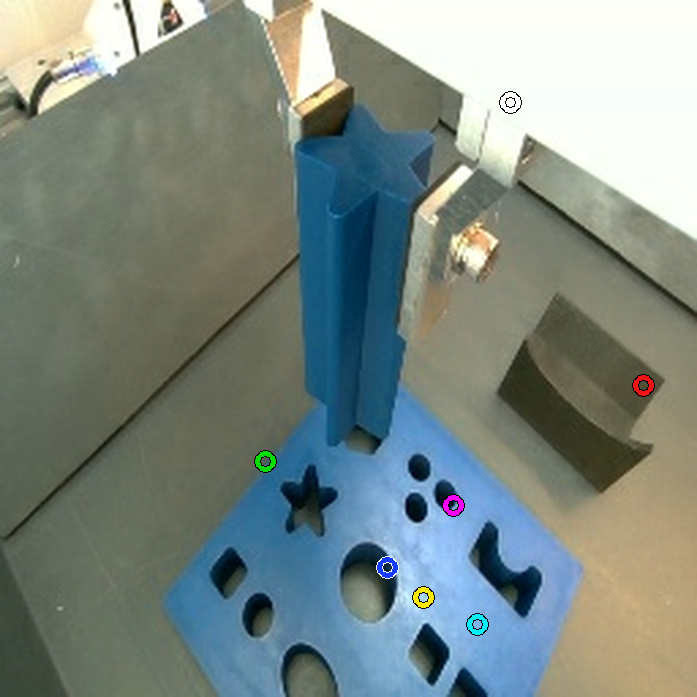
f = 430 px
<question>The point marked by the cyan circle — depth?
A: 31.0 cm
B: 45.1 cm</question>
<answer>A</answer>
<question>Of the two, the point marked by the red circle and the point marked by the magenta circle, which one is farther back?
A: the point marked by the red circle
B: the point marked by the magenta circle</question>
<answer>A</answer>
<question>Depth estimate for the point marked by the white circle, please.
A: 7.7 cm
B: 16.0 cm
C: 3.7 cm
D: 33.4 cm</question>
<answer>A</answer>
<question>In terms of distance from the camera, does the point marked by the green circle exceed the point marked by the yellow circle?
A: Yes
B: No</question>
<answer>A</answer>
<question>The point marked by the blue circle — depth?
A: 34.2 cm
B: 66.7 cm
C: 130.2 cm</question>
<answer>A</answer>
